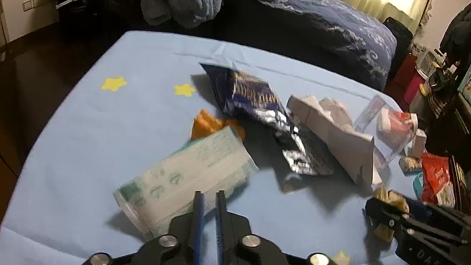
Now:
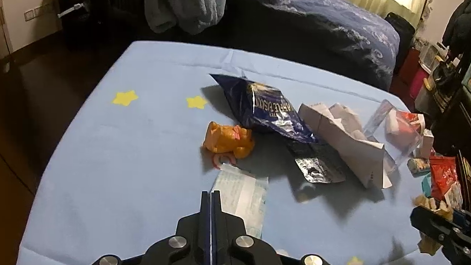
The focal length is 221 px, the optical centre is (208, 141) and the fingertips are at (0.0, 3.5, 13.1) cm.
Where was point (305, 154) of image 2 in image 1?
[292, 145]
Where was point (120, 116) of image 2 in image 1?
[108, 101]
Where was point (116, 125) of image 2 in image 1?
[103, 109]
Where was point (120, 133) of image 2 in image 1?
[107, 117]
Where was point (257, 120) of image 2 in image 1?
[243, 110]
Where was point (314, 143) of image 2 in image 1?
[302, 134]
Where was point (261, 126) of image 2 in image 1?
[247, 115]
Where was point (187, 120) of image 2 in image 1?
[175, 107]
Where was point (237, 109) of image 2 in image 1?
[221, 97]
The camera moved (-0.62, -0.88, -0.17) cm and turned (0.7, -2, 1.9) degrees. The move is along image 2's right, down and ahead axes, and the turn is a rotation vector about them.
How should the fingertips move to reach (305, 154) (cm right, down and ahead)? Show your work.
Same point in image 1: (292, 145)
Lens distortion: small
Without the rotation = (292, 145) rotated by (-0.7, 2, -1.9) degrees = (301, 145)
Parallax in y = 145 - 154 = -9 px, too small to triangulate
Estimated depth ~ 18.7 cm
Right of the camera ~ 8.8 cm
Down from the camera ~ 1.2 cm
Offset = (right, down, depth) - fingertips = (8.8, 1.2, 18.7) - (0.0, 3.5, 13.1) = (8.8, -2.3, 5.6) cm
Would closing now pinch that exact spot? no
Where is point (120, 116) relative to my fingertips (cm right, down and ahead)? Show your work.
Same point in image 1: (108, 101)
Lens distortion: too large to triangulate
Estimated depth ~ 20.6 cm
Right of the camera ~ -8.7 cm
Down from the camera ~ -2.5 cm
Offset = (right, down, depth) - fingertips = (-8.7, -2.5, 20.6) - (0.0, 3.5, 13.1) = (-8.7, -6.0, 7.5) cm
Would closing now pinch that exact spot? no
